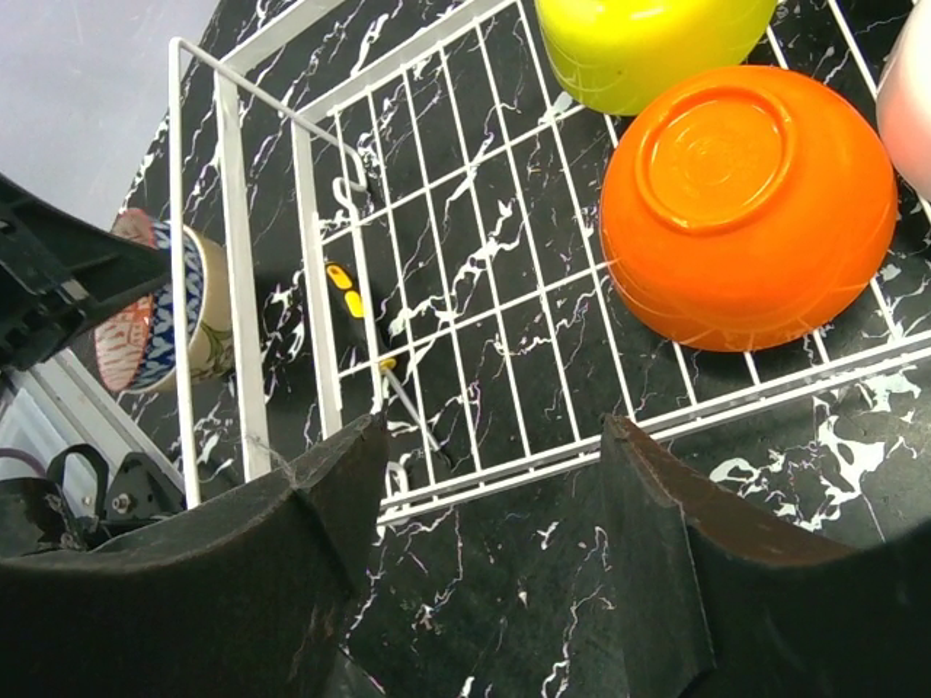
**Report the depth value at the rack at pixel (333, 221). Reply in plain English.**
The rack at pixel (333, 221) is at a depth of 17.3 in.

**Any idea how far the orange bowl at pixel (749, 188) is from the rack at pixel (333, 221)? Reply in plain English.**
The straight-line distance between the orange bowl at pixel (749, 188) and the rack at pixel (333, 221) is 12.2 in.

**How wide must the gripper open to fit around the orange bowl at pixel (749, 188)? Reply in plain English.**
The estimated width of the orange bowl at pixel (749, 188) is 4.1 in.

